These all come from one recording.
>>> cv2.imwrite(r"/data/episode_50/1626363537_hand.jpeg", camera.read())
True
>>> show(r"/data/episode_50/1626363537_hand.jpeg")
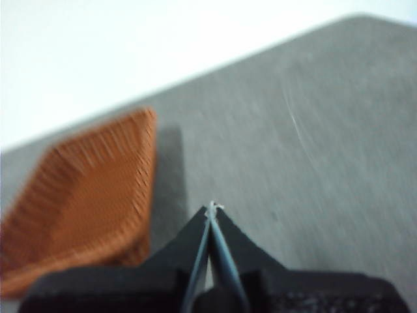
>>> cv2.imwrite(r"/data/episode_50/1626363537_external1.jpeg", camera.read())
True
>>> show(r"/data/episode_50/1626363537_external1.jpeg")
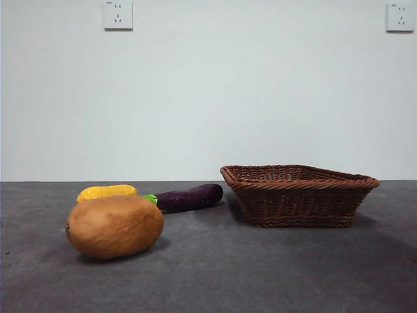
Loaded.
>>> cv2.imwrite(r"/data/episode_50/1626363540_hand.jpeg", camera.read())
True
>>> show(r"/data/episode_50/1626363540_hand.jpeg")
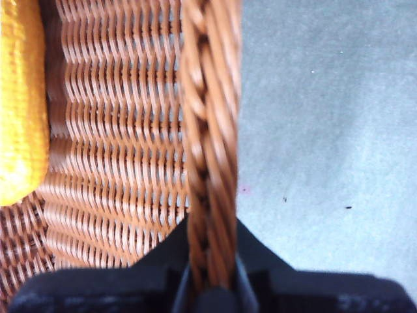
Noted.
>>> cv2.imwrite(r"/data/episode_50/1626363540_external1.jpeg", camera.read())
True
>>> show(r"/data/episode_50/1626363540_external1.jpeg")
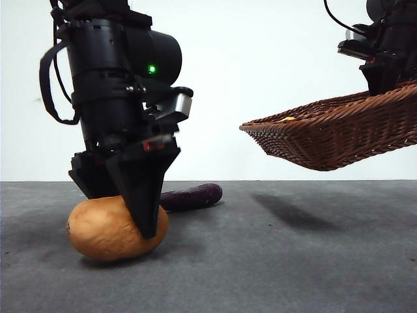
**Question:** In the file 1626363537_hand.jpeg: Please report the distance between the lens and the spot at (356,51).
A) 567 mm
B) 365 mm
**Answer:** A) 567 mm

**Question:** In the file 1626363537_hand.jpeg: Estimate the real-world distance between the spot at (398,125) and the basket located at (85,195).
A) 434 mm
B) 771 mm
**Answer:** A) 434 mm

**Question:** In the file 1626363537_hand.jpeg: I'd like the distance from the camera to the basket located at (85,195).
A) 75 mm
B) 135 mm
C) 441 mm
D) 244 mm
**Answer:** C) 441 mm

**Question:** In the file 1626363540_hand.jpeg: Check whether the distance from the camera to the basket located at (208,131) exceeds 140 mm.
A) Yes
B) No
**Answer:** B) No

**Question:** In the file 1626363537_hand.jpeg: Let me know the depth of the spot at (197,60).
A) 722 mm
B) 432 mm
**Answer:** A) 722 mm

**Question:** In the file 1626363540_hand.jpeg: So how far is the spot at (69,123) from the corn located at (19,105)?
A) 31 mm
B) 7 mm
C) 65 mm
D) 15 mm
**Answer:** A) 31 mm

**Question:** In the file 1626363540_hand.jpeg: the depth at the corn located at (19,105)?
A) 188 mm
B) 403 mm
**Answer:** A) 188 mm

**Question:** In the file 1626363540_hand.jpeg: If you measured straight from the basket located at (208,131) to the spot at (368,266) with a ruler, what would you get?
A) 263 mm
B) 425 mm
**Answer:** A) 263 mm

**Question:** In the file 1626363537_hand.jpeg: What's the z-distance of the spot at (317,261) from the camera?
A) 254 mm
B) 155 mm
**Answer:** A) 254 mm

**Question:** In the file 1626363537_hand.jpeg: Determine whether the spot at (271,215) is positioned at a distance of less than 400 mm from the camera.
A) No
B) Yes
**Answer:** B) Yes

